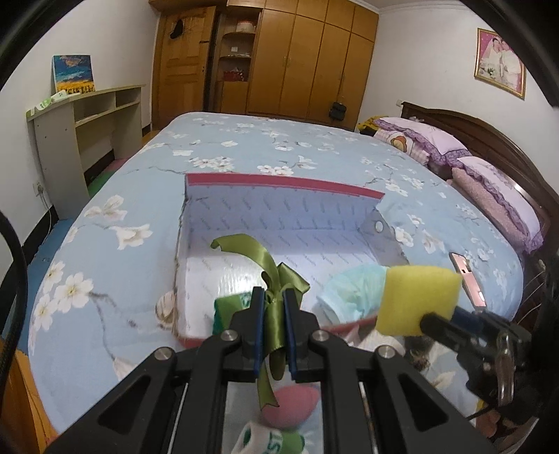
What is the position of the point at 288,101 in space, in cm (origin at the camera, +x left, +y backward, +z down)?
(-23.6, -240.0, -180.9)

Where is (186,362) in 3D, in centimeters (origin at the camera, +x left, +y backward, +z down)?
(3.1, -6.5, 4.6)

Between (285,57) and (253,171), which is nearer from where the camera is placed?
(253,171)

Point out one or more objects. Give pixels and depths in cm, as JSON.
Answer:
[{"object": "bed", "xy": [244, 146], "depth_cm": 63.1}, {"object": "pink egg-shaped puff", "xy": [289, 405], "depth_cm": 13.3}, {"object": "open box", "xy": [279, 223], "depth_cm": 31.0}, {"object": "green satin ribbon bow", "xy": [275, 279], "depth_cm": 13.0}]

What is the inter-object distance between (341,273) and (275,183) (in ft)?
0.45

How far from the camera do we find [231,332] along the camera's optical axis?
79 millimetres

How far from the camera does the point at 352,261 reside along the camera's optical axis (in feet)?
0.98

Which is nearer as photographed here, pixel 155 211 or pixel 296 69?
pixel 155 211

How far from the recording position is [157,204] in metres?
0.33

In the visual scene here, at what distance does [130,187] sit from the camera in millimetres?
363

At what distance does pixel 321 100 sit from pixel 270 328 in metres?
3.11

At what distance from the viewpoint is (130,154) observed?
169.6 centimetres

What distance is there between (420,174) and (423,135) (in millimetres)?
468

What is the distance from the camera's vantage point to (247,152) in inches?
23.41

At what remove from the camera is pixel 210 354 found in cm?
6.7

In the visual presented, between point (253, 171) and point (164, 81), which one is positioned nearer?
point (253, 171)

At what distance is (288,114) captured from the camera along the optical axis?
252.3 centimetres

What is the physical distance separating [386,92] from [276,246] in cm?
292.8
